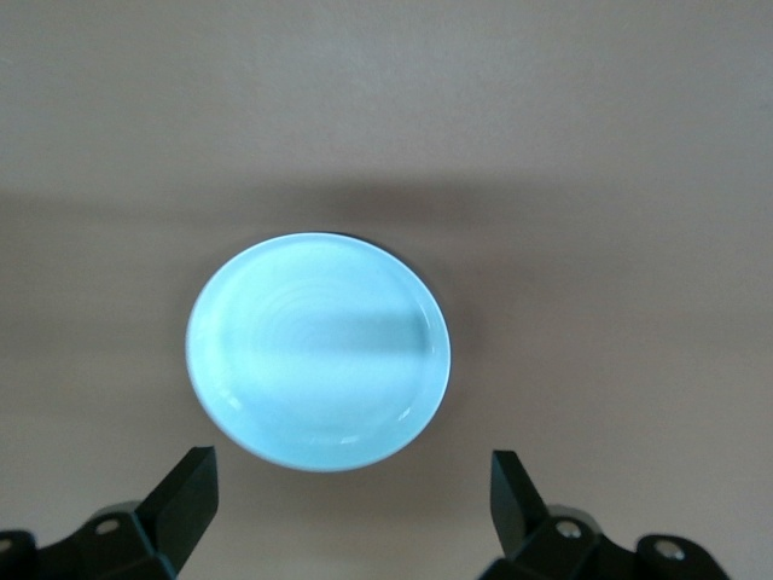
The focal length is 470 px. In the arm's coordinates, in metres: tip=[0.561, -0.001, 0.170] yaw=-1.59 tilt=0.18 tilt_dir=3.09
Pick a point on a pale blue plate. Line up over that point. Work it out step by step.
Pale blue plate: at (317, 351)
Going straight down, the gripper lands at: (373, 304)
Gap right in the image: about -0.042 m
Gap up in the image: about -0.037 m
Image right, in the arm's axes = (cos(yaw), sin(yaw)) = (cos(-1.59), sin(-1.59)) = (-0.019, -1.000)
Image up, in the arm's axes = (-sin(yaw), cos(yaw)) = (1.000, -0.019)
Move = gap right * image right + gap up * image up = -0.042 * (-0.019, -1.000) + (-0.037) * (1.000, -0.019) = (-0.036, 0.043) m
Goal = tip + move = (0.561, -0.001) + (-0.036, 0.043) = (0.525, 0.042) m
Length of the move = sqrt((-0.036)^2 + 0.043^2) = 0.056 m
Already lined up (within 0.02 m)? 0.056 >= 0.02, so no
